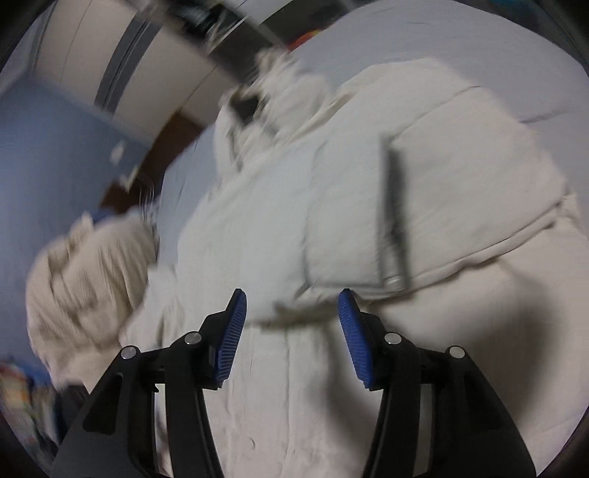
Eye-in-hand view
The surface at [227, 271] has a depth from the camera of 29.6 centimetres.
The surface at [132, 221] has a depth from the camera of 79.1 centimetres.
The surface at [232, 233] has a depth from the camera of 32.2 centimetres.
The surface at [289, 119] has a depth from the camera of 29.0 centimetres.
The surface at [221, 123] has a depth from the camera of 38.3 centimetres.
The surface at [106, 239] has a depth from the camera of 59.7 centimetres.
